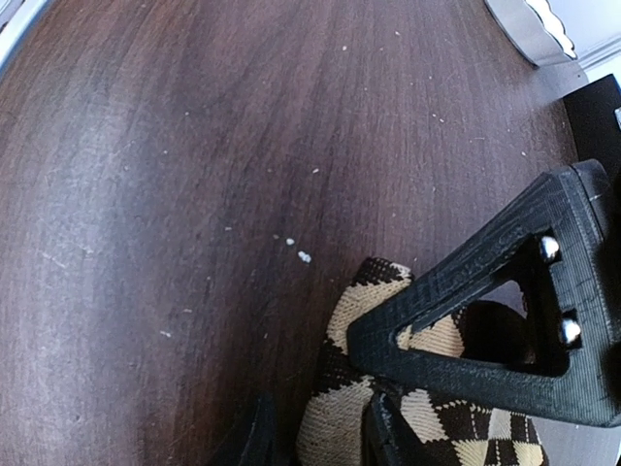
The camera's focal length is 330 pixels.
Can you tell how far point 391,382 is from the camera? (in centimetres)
9.4 centimetres

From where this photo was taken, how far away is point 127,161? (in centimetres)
9.0 centimetres

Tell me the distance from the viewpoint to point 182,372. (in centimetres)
8.6 centimetres

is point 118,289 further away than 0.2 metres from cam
No

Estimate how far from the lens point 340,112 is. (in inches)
5.2 inches

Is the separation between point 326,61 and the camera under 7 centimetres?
No

